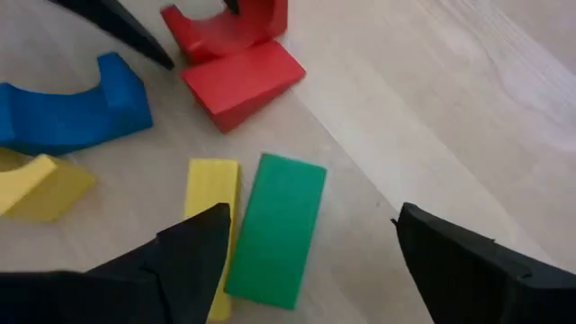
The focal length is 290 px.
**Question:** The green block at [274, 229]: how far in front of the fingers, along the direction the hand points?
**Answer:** 0.8 cm

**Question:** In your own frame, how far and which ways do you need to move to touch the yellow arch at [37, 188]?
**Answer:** Left 12.0 cm, up 0.2 cm, forward 1.7 cm

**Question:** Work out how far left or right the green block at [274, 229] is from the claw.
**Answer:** Left 1.8 cm

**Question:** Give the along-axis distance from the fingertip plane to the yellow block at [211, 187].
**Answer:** 3.1 cm

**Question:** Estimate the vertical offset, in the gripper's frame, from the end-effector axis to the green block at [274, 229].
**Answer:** Down 1.2 cm

